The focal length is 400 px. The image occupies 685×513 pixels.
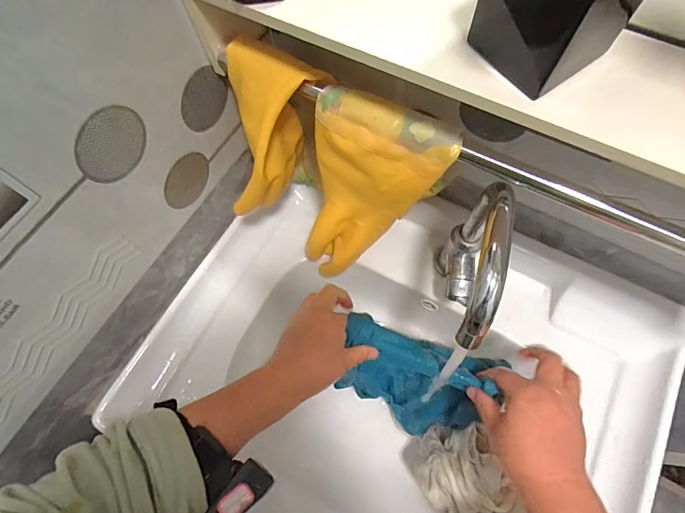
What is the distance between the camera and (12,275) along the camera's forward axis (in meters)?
0.329

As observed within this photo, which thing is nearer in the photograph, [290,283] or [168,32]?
[168,32]

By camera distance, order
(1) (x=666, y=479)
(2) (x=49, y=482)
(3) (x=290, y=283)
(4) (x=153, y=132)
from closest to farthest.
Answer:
(2) (x=49, y=482) → (4) (x=153, y=132) → (3) (x=290, y=283) → (1) (x=666, y=479)

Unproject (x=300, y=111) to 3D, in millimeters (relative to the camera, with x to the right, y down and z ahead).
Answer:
(-50, -174, 481)

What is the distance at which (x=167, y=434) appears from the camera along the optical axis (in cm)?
33.0

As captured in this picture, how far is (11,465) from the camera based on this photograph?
42.6 cm

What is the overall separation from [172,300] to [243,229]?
14.4 cm

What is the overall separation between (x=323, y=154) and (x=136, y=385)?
0.384m

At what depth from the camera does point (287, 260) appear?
2.009 ft

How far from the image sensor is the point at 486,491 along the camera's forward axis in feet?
1.517

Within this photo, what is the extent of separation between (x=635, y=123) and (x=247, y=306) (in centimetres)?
48.9

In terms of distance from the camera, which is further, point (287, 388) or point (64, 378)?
point (64, 378)

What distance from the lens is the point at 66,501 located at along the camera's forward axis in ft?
0.913

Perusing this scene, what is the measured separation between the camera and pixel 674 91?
263 mm

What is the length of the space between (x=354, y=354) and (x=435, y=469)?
18.9 cm

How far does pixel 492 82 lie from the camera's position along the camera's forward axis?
0.919 ft

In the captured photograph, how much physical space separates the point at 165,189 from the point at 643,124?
432mm

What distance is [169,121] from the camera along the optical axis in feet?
1.326

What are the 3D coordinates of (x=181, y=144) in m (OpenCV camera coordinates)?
(-0.174, -0.121, 0.434)

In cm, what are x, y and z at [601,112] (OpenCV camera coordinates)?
(17.2, -9.6, 26.7)

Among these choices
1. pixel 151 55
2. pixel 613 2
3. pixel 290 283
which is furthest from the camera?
pixel 290 283

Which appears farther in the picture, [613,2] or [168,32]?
[168,32]

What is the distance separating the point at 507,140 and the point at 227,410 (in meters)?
0.401
